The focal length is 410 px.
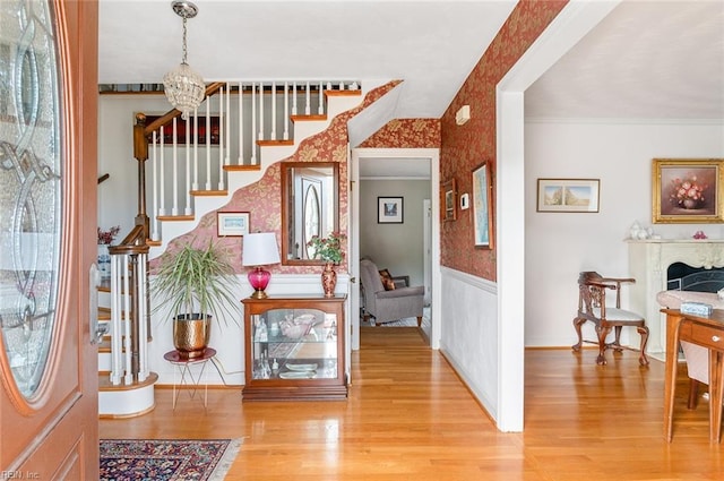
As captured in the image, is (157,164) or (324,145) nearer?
(324,145)

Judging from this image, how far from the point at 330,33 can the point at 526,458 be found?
2.79 metres

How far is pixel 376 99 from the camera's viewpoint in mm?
3381

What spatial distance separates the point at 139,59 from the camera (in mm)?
2957

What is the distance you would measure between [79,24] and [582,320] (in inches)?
185

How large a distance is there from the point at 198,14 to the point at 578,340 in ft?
15.0

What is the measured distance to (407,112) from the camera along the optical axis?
4203 mm

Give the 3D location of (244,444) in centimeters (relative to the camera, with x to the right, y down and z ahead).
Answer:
(-71, 123, 247)

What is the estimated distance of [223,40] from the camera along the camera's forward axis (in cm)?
270

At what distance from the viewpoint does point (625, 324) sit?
398cm

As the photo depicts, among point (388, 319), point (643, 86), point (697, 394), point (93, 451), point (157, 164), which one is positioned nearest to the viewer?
point (93, 451)

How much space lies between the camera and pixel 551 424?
2.72m

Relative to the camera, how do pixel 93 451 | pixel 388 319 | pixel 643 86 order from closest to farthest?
pixel 93 451 < pixel 643 86 < pixel 388 319

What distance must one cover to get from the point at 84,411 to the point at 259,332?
88.7 inches

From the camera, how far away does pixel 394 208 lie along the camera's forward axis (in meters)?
7.56

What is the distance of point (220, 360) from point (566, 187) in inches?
155

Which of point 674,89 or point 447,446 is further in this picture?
point 674,89

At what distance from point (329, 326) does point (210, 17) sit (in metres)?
2.24

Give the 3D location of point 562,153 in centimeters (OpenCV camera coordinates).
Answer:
(222, -96, 452)

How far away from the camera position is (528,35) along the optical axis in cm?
215

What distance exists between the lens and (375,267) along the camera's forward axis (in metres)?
5.86

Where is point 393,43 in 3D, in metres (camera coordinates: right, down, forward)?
(0.21, -1.31, 2.72)

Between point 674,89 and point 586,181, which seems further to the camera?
point 586,181
